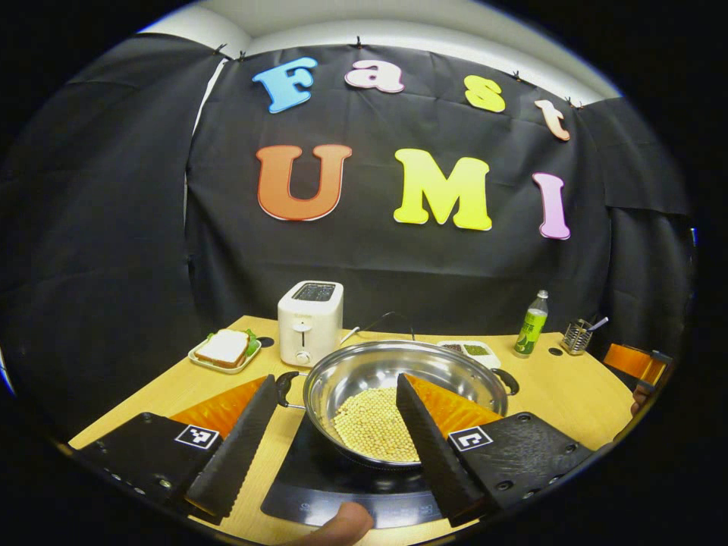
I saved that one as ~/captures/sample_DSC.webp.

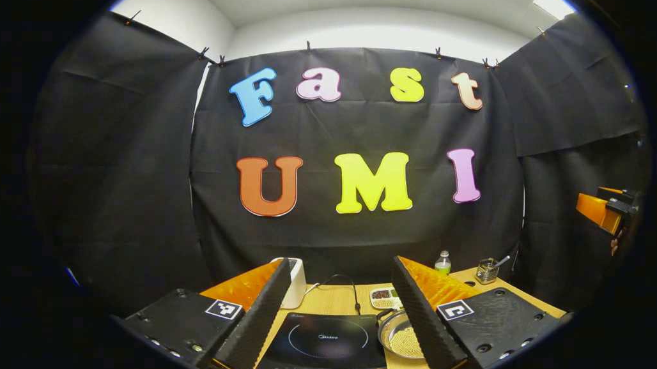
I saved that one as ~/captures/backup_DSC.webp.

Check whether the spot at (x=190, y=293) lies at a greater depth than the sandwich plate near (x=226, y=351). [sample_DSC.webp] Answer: yes
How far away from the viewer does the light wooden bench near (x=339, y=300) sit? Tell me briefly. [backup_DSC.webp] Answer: Its depth is about 642 millimetres.
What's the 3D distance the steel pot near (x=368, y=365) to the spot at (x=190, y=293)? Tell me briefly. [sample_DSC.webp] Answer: It comes to 660 millimetres.
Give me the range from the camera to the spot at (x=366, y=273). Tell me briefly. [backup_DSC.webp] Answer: Close to 853 millimetres.
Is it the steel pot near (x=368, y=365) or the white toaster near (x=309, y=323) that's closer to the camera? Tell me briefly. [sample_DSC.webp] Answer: the steel pot
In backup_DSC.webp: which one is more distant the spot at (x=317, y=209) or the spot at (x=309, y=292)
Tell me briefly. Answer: That's the spot at (x=317, y=209).
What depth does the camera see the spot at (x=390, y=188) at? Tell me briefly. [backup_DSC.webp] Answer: About 883 millimetres.
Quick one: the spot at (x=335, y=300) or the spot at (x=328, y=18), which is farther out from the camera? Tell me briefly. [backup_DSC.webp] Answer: The spot at (x=328, y=18), I'd say.
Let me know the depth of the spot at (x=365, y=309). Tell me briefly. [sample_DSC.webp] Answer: I'd say 773 millimetres.
